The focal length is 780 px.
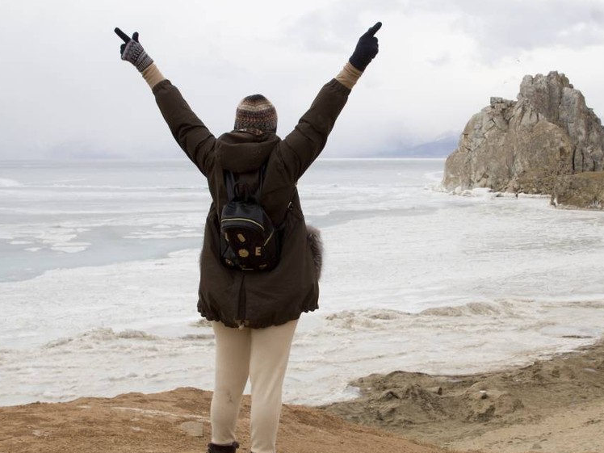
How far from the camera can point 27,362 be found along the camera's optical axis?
1043 cm

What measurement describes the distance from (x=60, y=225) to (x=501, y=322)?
68.5ft

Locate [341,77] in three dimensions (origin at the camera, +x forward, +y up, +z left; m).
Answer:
(3.77, 0.72, -0.19)

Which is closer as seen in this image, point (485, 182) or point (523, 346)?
point (523, 346)

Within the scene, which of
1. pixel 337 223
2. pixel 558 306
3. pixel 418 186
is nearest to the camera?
pixel 558 306

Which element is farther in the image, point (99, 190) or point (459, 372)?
point (99, 190)

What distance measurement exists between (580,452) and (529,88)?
60.0m

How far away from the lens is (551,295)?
15.1 metres

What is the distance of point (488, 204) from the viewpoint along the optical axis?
1818 inches

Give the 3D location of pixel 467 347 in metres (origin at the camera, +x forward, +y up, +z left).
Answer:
(11.13, -1.74, -2.37)

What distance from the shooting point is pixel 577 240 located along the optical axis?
25394mm

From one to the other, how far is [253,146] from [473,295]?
39.4 feet

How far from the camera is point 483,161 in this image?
60.7m

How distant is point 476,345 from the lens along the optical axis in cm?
1123

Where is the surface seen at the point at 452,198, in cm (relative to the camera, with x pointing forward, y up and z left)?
(5308, 193, -1026)

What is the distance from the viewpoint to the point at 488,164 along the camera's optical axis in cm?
6011

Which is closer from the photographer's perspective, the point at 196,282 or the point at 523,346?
the point at 523,346

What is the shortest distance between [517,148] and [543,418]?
52.7 m

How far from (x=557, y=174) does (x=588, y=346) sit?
48.0 metres

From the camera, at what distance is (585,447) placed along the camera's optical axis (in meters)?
7.08

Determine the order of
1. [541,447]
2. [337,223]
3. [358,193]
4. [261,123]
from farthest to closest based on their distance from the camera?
[358,193]
[337,223]
[541,447]
[261,123]

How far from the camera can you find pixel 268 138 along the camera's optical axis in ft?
12.5

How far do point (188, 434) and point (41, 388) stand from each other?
4131 mm
